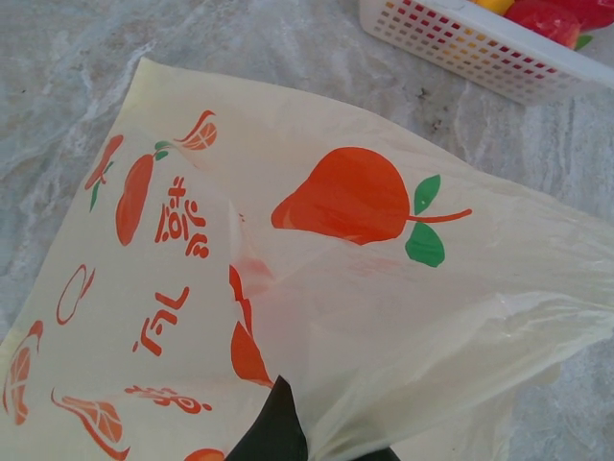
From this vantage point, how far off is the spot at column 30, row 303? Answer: 10.9 inches.
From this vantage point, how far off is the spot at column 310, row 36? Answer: 13.7 inches.
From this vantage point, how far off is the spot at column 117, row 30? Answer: 12.7 inches.
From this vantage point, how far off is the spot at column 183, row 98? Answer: 12.3 inches.
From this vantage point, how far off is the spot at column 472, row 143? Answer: 14.0 inches.
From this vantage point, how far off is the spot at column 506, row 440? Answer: 12.4 inches.
